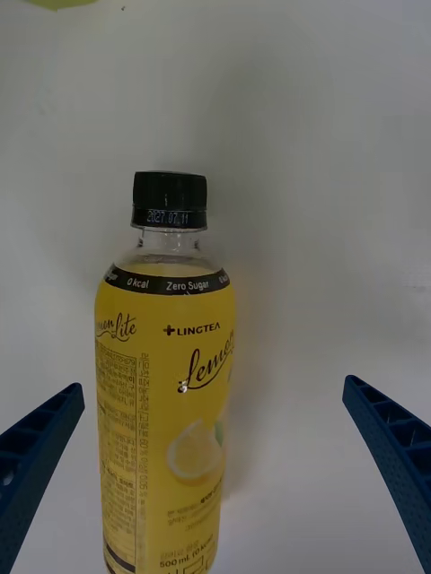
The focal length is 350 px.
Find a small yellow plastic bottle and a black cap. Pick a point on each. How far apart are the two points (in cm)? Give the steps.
Small yellow plastic bottle: pixel (167, 404), depth ≈ 14.0 cm
Black cap: pixel (170, 200), depth ≈ 13.7 cm
Offset across the image ≈ 8.0 cm
Depth offset = 14.0 - 13.7 = 0.3 cm
Total distance = √(offset across the image² + depth offset²) = √(8.0² + 0.3²) = 8.0 cm
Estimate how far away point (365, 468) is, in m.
0.181
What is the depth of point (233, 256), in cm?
17.9
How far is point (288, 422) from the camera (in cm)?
19.1
